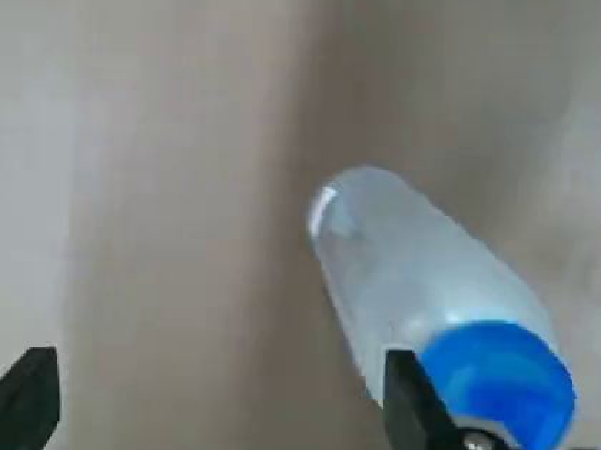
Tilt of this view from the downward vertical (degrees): 19
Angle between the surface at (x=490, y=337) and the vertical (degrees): 24
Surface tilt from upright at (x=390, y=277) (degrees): 2
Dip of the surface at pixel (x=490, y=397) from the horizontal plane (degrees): 16
